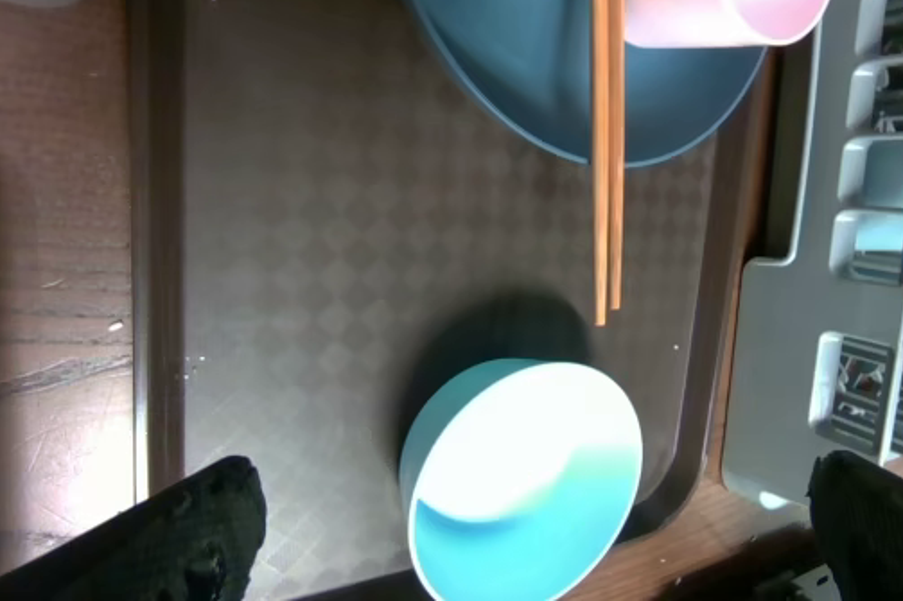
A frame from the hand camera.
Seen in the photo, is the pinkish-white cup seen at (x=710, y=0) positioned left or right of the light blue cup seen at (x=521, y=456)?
right
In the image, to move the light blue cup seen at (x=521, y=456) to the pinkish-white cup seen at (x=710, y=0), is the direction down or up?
up
